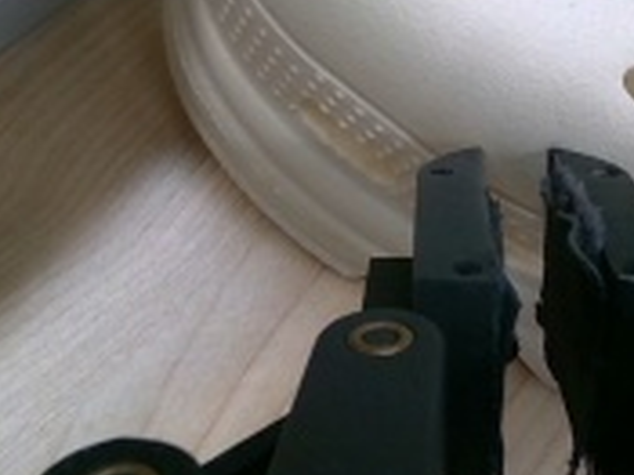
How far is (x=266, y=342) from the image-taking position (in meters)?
0.144

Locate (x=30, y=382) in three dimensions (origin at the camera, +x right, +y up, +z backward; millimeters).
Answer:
(-46, -23, -137)

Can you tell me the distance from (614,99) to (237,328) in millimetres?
80

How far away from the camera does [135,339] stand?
14.1cm

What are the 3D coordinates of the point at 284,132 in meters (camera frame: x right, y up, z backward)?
(-0.004, 0.015, -0.115)

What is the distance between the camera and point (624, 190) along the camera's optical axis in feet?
0.277

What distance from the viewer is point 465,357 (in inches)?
3.00

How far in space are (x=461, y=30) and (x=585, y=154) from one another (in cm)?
2.2

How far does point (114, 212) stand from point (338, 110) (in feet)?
0.188

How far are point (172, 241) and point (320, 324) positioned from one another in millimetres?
31

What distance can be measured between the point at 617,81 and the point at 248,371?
8.2 cm

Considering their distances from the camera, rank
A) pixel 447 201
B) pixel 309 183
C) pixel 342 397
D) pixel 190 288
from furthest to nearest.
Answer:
pixel 190 288 > pixel 309 183 > pixel 447 201 > pixel 342 397

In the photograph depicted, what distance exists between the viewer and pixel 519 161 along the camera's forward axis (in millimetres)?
98

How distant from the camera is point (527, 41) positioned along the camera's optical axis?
0.308 ft

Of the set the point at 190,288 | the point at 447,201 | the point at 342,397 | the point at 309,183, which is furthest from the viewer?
the point at 190,288

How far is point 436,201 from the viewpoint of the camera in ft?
0.287

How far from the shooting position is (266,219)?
0.151 meters

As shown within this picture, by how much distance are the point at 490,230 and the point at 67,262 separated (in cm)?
8.7

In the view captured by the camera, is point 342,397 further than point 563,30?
No

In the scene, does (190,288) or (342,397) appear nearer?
(342,397)

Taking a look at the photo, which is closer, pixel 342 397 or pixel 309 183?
pixel 342 397

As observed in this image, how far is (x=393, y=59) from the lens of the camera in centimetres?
9.9

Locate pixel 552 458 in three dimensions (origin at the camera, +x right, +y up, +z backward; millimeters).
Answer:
(44, -42, -144)
